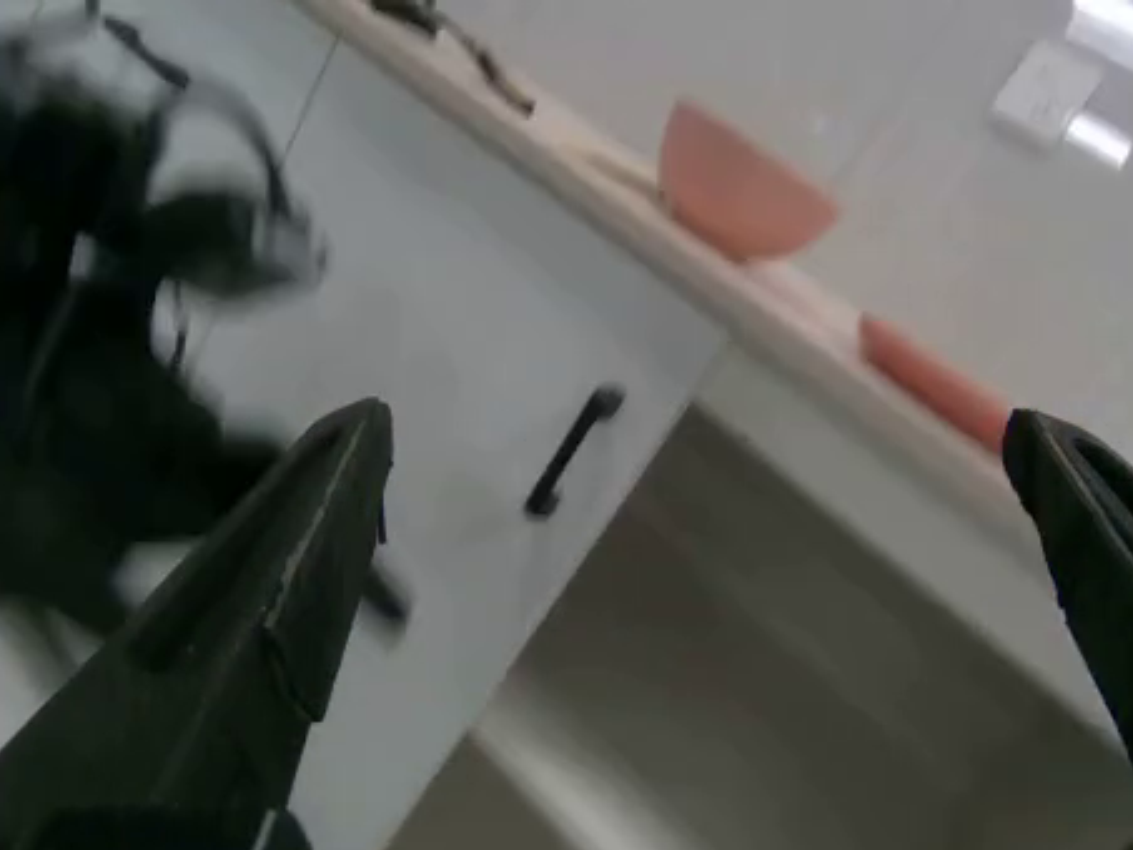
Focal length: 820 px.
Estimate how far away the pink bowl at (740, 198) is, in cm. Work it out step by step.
Real size: about 12.3 cm
Edge pixels: (663, 146), (806, 243)
Apparent size = sqrt((806 - 663)^2 + (243 - 146)^2) = 173 px
Depth = focal length * real size / apparent size = 820 * 12.3 / 173 = 58.3 cm
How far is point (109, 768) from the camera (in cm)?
6.5
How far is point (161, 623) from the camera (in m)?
0.08
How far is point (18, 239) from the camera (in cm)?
25.5
